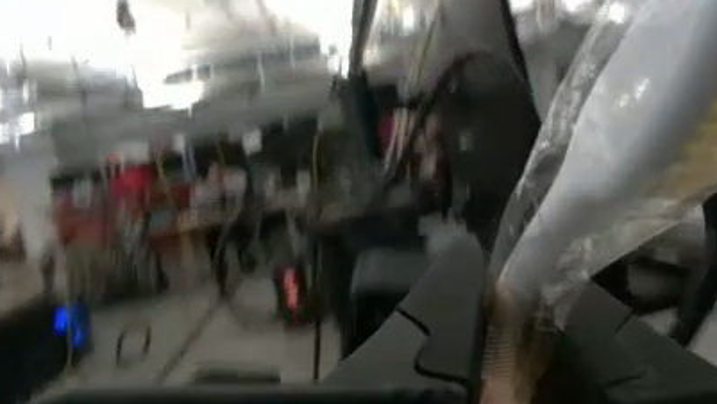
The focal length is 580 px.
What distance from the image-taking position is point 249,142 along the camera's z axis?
4.450 m

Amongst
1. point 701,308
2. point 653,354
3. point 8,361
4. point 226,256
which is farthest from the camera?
point 226,256

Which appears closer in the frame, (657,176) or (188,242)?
(657,176)

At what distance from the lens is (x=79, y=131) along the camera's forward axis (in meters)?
4.519

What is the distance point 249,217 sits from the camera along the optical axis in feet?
14.907

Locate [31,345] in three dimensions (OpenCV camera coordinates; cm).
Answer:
(-205.9, 90.6, 407.3)

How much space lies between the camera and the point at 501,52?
0.905 m

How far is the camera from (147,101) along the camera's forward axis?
4442 mm

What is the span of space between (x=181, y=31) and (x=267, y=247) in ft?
5.582

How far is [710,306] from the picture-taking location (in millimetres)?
550

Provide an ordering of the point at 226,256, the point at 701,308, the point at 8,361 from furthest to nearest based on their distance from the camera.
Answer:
the point at 226,256 > the point at 8,361 > the point at 701,308

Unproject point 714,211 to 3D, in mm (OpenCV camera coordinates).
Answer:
(351, 11, 530)

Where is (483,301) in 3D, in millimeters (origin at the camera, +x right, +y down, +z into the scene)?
(18, 14, 82)

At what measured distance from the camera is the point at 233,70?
4.355 metres

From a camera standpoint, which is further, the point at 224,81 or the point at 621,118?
the point at 224,81

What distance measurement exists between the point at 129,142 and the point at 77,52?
2.344ft

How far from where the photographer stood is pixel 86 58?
14.373ft

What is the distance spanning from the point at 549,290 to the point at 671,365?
22 mm

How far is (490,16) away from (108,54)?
4060 mm

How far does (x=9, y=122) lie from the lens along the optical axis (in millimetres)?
4473

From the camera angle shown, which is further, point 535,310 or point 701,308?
point 701,308

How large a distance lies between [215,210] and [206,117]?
0.699 meters

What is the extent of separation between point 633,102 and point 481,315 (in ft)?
0.114
